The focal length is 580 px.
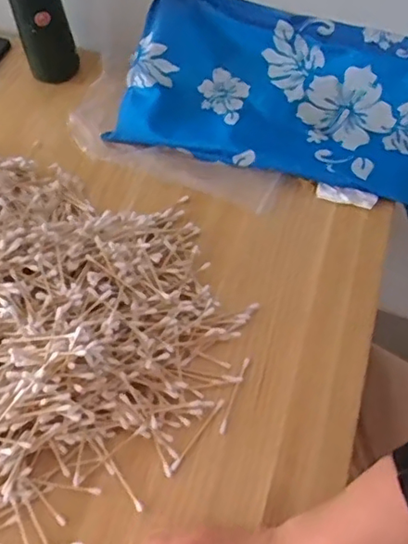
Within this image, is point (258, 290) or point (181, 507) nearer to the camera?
point (181, 507)

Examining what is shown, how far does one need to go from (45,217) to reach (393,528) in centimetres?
39.9

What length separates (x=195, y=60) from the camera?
607 mm

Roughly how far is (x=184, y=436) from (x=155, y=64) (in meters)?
0.38

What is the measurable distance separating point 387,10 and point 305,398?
362 mm

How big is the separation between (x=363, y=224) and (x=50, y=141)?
1.155 ft

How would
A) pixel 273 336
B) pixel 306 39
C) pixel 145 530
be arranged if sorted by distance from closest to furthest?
pixel 145 530, pixel 273 336, pixel 306 39

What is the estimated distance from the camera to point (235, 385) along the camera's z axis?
1.643 ft

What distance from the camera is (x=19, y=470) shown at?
46.5cm

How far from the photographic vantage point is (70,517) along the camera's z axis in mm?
461

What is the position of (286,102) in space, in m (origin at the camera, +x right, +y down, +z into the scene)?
(0.086, -0.178, 0.596)

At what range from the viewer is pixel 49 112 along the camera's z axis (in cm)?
65.7

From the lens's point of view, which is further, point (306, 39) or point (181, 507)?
point (306, 39)

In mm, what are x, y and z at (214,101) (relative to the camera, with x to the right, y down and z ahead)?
(11, -183, 610)

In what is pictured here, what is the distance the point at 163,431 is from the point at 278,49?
387mm

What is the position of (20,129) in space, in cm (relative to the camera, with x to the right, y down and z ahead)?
(-21.0, -16.4, 65.7)

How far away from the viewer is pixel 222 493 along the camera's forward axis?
0.47 metres

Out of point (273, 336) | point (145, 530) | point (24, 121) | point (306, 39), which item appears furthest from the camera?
point (24, 121)

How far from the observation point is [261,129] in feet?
1.94

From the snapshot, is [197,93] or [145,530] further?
[197,93]

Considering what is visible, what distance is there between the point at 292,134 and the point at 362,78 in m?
0.09

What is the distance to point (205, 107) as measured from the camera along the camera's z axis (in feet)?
2.00

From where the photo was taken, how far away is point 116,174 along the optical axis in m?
0.62
